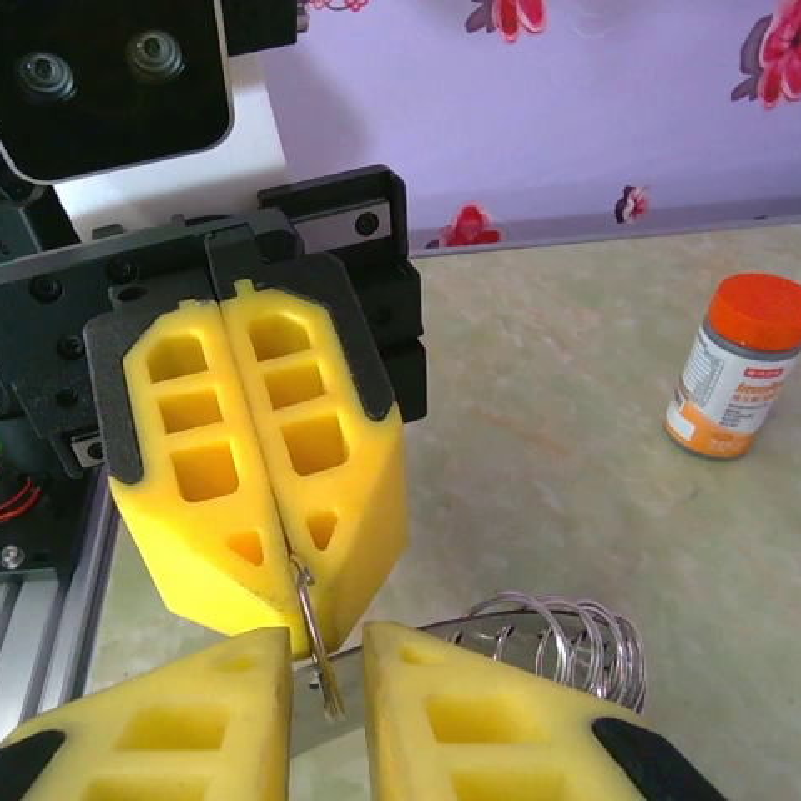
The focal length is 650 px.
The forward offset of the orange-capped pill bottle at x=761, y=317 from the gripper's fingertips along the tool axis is 26.5 centimetres.
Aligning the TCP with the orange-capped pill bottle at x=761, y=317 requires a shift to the right.
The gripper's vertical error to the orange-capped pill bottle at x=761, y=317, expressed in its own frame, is 3.2 centimetres down.
